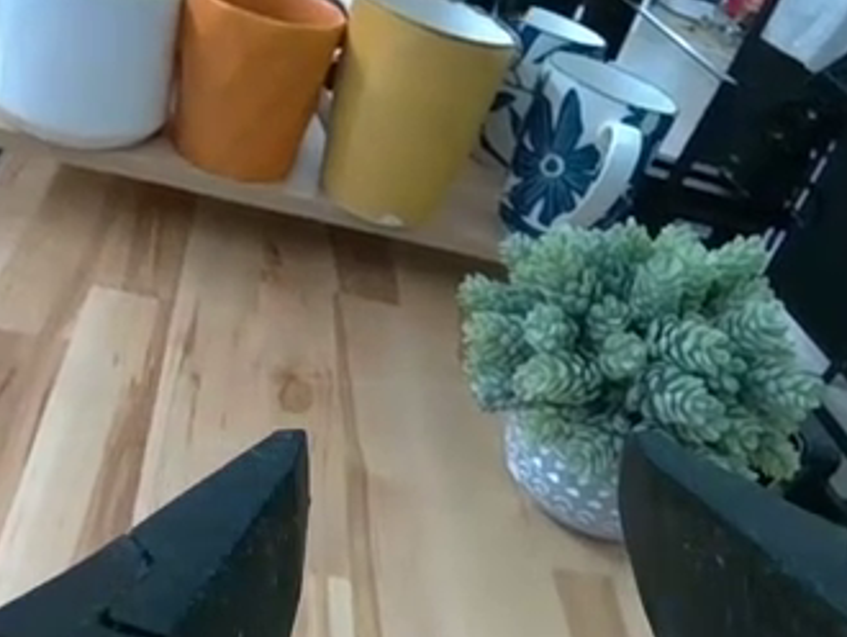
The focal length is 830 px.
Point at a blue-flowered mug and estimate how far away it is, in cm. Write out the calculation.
Location: (596, 122)
Endpoints: (522, 130), (635, 177)
Span in pixels = √((635 - 522)² + (177 - 130)²) = 122 px
Actual span ≈ 7.4 cm
Depth = focal length × actual span / span in pixels = 830 × 7.4 / 122 = 50.3 cm
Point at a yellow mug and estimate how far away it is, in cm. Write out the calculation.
Location: (432, 50)
Endpoints: (332, 104), (491, 100)
Span in pixels = √((491 - 332)² + (104 - 100)²) = 159 px
Actual span ≈ 9.2 cm
Depth = focal length × actual span / span in pixels = 830 × 9.2 / 159 = 48.0 cm
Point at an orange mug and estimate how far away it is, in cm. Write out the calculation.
Location: (260, 32)
Endpoints: (178, 58), (320, 94)
Span in pixels = √((320 - 178)² + (94 - 58)²) = 146 px
Actual span ≈ 7.9 cm
Depth = focal length × actual span / span in pixels = 830 × 7.9 / 146 = 44.9 cm
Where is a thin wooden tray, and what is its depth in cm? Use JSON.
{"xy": [465, 229], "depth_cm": 52.8}
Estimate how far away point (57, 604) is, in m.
0.063
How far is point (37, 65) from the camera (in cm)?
42.6
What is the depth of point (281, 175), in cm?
50.0
